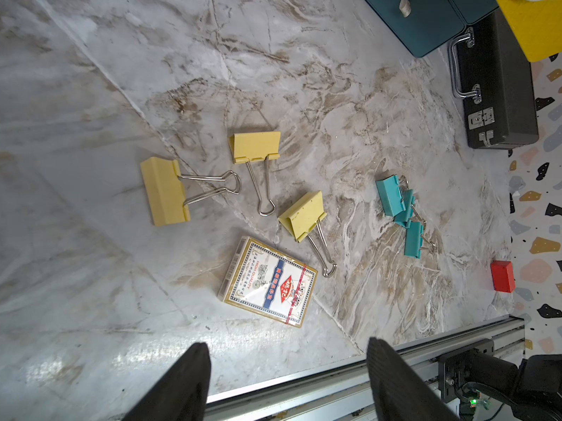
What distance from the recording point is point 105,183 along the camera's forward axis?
0.609 ft

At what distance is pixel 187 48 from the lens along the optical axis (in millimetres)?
222

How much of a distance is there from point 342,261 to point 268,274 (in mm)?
114

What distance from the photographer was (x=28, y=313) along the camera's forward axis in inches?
6.32

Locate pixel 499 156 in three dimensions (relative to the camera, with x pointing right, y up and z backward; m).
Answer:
(0.531, 0.122, -0.560)

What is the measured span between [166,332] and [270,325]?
9.8 centimetres

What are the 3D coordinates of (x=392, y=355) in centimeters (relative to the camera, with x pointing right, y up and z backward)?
(3.8, -4.6, -7.8)

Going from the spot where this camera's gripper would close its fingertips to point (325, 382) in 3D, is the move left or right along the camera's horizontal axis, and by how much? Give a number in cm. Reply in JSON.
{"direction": "right", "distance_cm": 4.9}

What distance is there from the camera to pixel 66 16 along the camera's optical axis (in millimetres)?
182

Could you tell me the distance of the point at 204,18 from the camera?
0.232 metres

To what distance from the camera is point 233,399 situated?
8.81 inches

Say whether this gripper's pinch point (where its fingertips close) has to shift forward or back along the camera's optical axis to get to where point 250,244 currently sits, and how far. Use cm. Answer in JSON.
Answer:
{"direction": "forward", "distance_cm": 12.7}

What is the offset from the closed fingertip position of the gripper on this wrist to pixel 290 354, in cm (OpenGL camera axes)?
(0.8, -9.3, -15.9)

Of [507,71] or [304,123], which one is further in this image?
[507,71]

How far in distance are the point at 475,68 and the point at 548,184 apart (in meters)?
0.361

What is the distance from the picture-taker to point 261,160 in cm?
24.9

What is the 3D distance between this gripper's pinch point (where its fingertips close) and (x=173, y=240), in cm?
15.0

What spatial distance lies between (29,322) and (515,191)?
0.924 m

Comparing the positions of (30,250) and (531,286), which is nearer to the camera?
(30,250)

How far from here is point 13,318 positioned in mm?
157

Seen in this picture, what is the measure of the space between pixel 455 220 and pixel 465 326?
192 millimetres

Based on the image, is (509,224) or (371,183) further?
(509,224)

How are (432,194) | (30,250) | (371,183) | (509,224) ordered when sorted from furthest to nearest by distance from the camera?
(509,224) > (432,194) > (371,183) > (30,250)

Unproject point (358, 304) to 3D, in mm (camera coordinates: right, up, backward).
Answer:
(102, -117, -305)

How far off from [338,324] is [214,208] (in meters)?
0.199

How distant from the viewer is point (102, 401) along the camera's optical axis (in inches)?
6.89

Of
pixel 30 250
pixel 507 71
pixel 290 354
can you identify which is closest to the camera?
pixel 30 250
